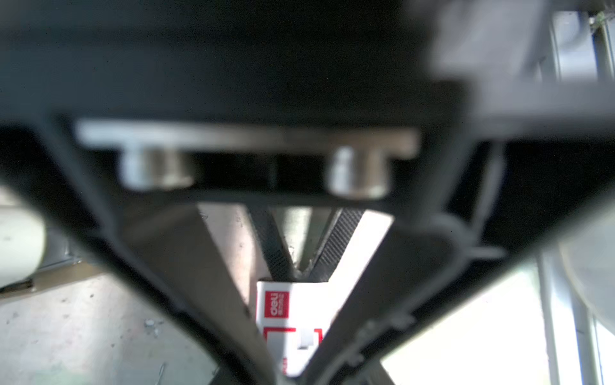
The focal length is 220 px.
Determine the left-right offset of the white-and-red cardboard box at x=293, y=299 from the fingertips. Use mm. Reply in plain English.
Roughly 2 millimetres to the left.
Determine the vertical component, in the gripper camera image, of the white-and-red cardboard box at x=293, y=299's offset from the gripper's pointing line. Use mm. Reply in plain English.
Estimate: 17 millimetres up.
